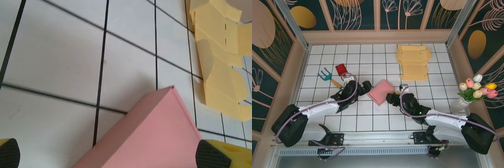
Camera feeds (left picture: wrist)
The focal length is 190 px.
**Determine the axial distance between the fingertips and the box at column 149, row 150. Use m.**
0.06 metres ahead.

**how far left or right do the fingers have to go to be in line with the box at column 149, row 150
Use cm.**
For the box at column 149, row 150: 4 centimetres right.

